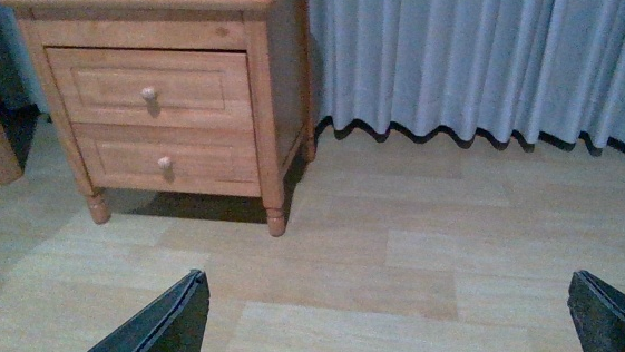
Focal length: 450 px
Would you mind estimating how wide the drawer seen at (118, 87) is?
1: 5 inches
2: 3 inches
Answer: 1
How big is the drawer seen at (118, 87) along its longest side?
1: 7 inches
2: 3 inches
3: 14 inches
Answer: 3
